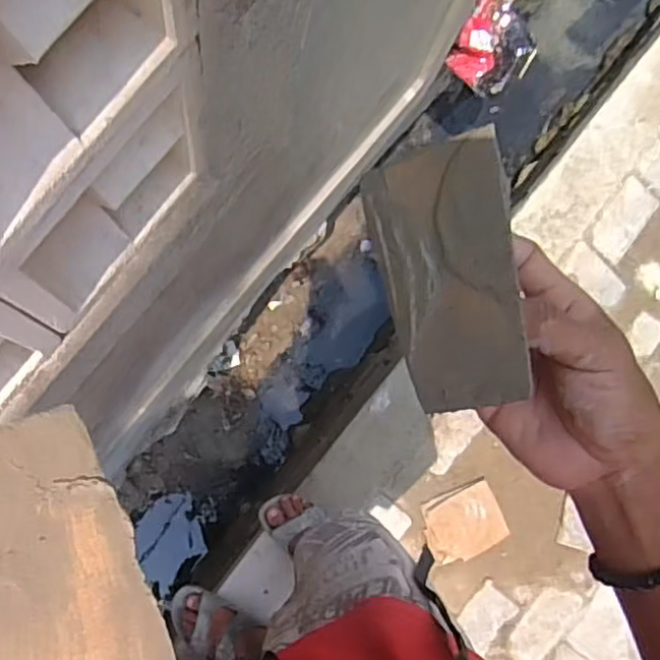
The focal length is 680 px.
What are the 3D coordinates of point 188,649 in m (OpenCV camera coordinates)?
(-0.247, 0.559, 1.123)

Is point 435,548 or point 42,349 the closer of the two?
point 42,349

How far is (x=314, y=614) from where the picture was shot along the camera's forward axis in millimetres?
608

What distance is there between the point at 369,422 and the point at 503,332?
112.2 cm

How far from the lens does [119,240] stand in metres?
0.561

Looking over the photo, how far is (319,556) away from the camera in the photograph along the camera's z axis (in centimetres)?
70.9

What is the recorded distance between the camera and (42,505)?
28.5cm

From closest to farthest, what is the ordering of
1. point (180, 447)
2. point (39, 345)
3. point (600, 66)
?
point (39, 345), point (180, 447), point (600, 66)

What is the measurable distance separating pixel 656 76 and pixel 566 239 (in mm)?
399

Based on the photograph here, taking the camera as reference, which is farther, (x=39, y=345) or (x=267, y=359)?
(x=267, y=359)

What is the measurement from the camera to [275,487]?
164.7 centimetres

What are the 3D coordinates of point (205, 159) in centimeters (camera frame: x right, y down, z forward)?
(-10.5, -14.2, 57.8)

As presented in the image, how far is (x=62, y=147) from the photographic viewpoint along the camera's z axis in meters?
0.374

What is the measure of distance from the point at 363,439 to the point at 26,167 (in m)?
1.105

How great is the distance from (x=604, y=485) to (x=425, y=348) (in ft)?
0.354

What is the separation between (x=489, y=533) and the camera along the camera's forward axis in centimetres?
140.7

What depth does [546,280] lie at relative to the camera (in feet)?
1.162

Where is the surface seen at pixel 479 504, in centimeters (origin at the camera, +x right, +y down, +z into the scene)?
(30.8, 36.6, 140.7)

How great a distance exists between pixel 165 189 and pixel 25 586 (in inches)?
15.08

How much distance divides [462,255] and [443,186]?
1.21 inches

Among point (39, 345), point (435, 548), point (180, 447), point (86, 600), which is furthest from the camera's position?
point (180, 447)

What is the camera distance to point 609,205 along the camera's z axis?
5.022ft

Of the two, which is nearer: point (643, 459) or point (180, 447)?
point (643, 459)
